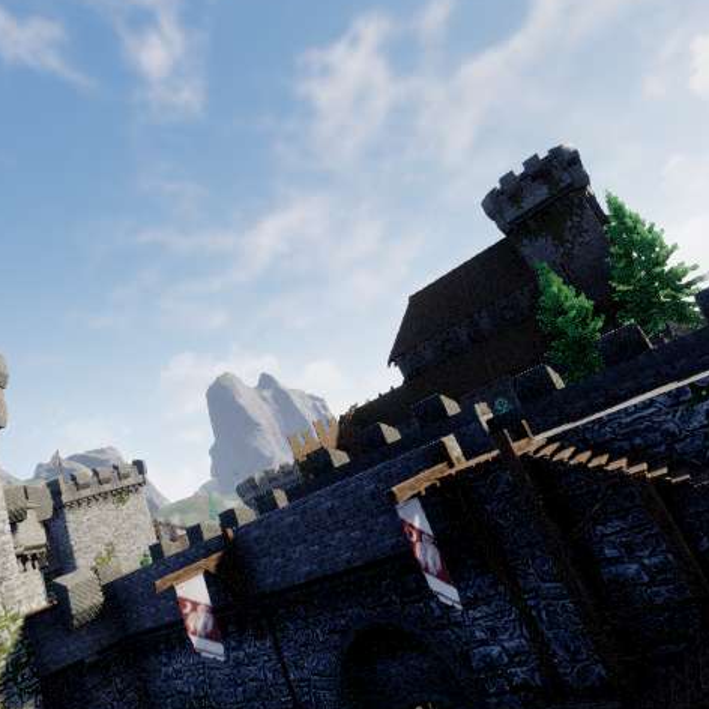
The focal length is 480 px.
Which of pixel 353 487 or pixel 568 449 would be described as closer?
pixel 568 449

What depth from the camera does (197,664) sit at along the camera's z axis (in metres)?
20.8

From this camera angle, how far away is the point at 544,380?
1639 centimetres

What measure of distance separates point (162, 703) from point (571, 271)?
37679 millimetres

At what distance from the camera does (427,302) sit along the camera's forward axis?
46.8m

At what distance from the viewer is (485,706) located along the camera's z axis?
1382cm

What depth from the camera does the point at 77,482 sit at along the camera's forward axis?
182 feet

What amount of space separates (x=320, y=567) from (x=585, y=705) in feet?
27.0

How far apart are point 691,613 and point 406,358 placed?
35.5 m

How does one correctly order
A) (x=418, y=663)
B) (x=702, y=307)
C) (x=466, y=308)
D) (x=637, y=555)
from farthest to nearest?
(x=466, y=308), (x=418, y=663), (x=702, y=307), (x=637, y=555)

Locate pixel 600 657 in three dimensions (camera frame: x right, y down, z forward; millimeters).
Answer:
(5313, 6491, 10571)

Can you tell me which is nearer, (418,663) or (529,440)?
(529,440)

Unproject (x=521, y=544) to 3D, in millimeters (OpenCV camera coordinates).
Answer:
(4575, 5121, 13225)

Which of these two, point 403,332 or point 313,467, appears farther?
point 403,332

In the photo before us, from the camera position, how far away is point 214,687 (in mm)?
20254

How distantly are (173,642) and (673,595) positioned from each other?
19.9 metres

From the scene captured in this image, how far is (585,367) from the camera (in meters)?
30.6

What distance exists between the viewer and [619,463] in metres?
10.6

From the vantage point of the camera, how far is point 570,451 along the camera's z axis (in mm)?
11503

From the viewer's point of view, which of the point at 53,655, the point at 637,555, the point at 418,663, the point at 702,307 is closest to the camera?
the point at 637,555

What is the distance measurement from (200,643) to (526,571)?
10.6 m

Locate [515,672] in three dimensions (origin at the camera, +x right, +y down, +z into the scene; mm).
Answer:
(4443, 8649, 13427)

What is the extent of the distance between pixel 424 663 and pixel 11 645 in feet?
57.6
